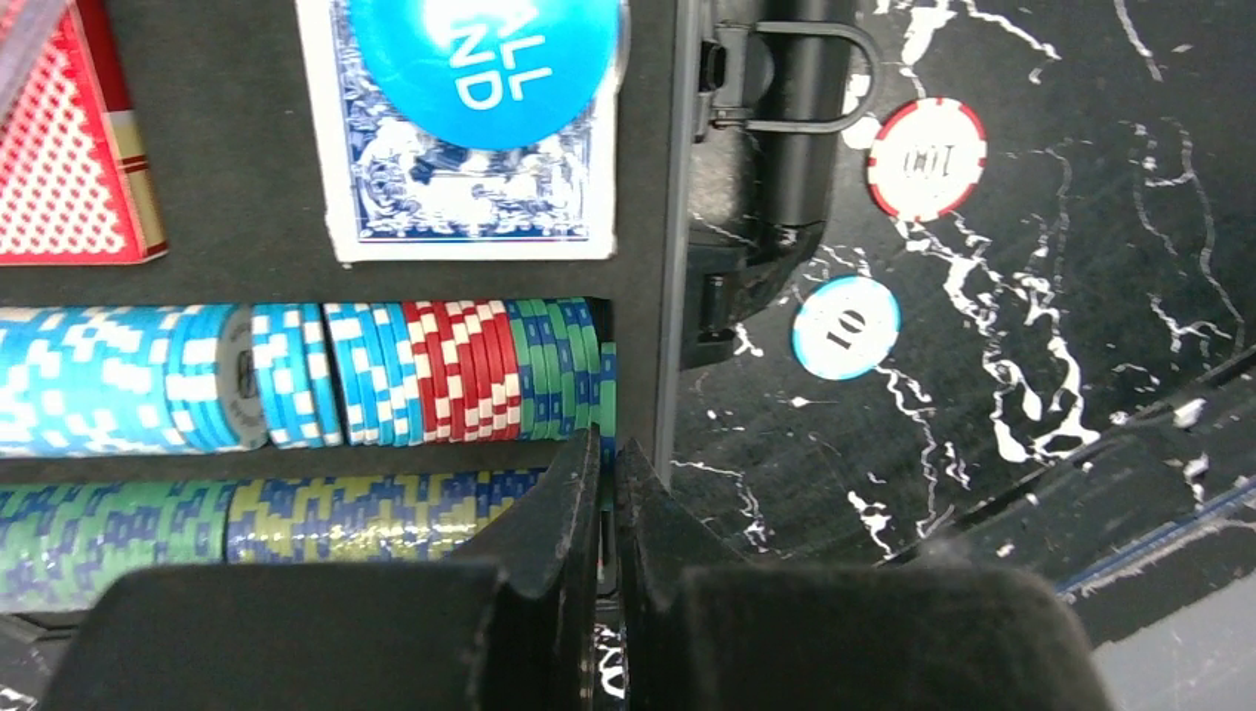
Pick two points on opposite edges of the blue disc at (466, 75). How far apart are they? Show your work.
Actual span ≈ 4.5 cm
Opposite edges: (369, 75), (605, 75)
Span in the image = 605 - 369 = 236 px
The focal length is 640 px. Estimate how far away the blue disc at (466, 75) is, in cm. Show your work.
Depth = focal length * actual span / span in the image = 640 * 4.5 / 236 = 12.2 cm
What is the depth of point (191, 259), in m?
0.151
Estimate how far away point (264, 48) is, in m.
0.134
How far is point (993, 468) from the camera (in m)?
0.271
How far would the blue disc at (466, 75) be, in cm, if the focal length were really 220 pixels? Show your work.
Depth = focal length * actual span / span in the image = 220 * 4.5 / 236 = 4.2 cm
